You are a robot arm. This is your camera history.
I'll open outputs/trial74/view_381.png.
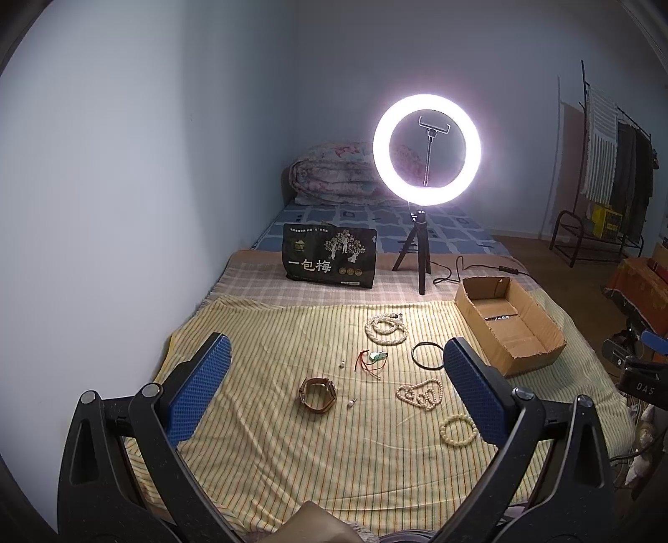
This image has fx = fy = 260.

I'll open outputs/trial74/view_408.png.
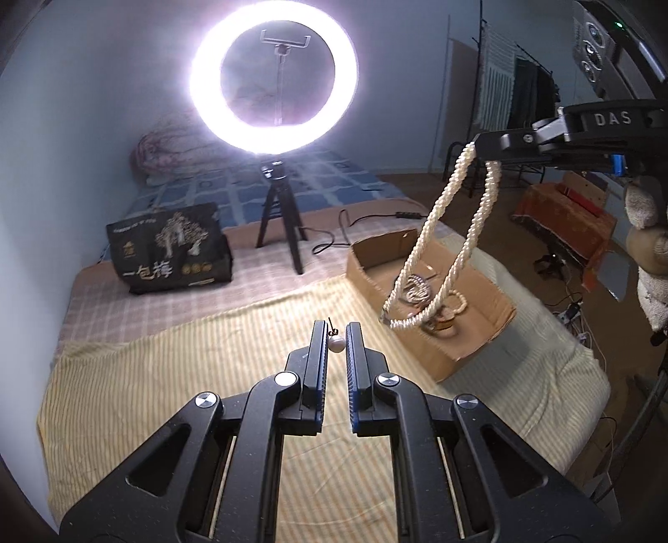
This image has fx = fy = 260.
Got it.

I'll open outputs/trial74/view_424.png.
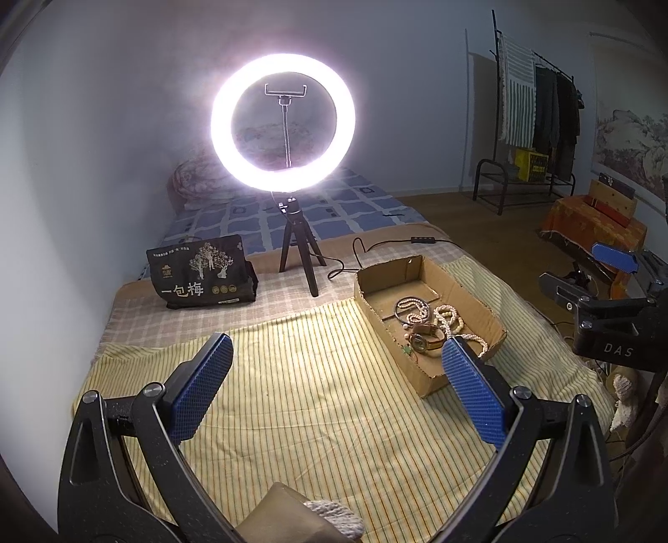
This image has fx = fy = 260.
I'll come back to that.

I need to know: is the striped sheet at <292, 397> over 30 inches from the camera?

no

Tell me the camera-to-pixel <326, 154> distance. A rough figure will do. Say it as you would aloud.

eighteen inches

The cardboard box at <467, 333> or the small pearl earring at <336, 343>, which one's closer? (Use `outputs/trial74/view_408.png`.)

the small pearl earring

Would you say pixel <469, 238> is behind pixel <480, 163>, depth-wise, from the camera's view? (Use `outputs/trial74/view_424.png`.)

no

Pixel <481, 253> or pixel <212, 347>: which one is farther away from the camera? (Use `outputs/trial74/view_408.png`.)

pixel <481, 253>

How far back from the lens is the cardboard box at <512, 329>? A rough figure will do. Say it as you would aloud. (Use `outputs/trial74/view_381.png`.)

eighteen inches

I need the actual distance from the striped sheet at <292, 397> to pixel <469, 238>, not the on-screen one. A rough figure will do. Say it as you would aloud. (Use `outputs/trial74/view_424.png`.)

fifty-six inches

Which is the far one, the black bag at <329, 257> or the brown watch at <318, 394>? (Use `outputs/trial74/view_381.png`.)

the black bag

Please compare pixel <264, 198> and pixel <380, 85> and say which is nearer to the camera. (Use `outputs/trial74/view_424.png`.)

pixel <264, 198>

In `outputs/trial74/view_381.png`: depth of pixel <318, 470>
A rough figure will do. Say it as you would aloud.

ten inches

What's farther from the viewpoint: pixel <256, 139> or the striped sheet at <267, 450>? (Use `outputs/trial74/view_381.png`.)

pixel <256, 139>

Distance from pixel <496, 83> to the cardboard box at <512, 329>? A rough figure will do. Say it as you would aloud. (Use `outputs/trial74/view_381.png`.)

seventy-six inches

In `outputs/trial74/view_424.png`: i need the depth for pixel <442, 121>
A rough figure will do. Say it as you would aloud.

sixty-nine inches

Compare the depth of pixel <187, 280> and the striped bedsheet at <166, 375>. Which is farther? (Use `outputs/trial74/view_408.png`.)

pixel <187, 280>

